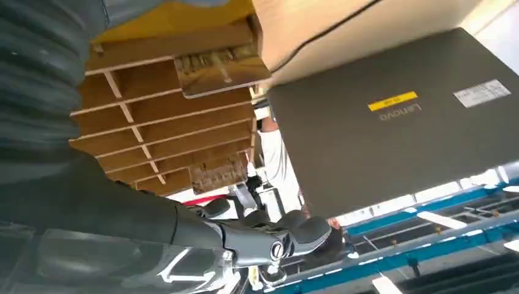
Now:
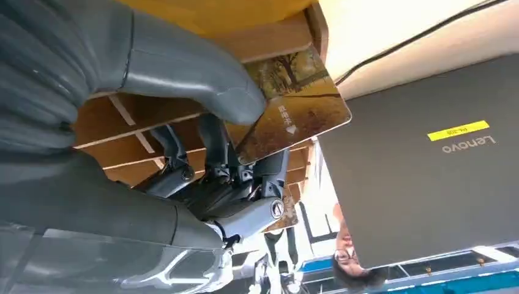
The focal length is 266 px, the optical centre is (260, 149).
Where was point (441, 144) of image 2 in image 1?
[379, 113]
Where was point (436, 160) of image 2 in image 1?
[375, 127]
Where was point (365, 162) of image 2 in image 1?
[315, 133]
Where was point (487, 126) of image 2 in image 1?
[416, 96]
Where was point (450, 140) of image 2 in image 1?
[386, 109]
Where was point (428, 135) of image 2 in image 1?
[368, 105]
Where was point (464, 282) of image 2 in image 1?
[425, 250]
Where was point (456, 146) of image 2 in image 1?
[391, 114]
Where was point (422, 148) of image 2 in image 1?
[362, 118]
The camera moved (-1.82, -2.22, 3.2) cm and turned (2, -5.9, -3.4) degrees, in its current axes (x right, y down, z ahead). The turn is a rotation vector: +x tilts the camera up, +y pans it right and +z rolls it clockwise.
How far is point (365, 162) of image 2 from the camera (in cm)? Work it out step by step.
Same point in image 1: (315, 133)
Lens distortion: small
Corrected for the turn = (315, 133) rotated by (-2, 5.9, 3.4) degrees = (345, 146)
Disparity in x = 345 − 365 = -20 px
Pixels from centre = 345 − 260 = 85 px
Depth = (focal length × move right − pixels from centre × move ahead) ÷ disparity = (266 × (-1.82) − 85 × 3.2) ÷ (-20) = (-484.12 − 272) ÷ (-20) = -756.12 ÷ (-20) = 37.8 cm
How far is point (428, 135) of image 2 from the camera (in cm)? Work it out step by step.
Same point in image 1: (368, 105)
Lens distortion: small
Corrected for the turn = (368, 105) rotated by (-2, 5.9, 3.4) degrees = (403, 120)
Disparity in x = 403 − 428 = -25 px
Pixels from centre = 403 − 260 = 143 px
Depth = (focal length × move right − pixels from centre × move ahead) ÷ disparity = (266 × (-1.82) − 143 × 3.2) ÷ (-25) = (-484.12 − 457.6) ÷ (-25) = -941.72 ÷ (-25) = 37.7 cm
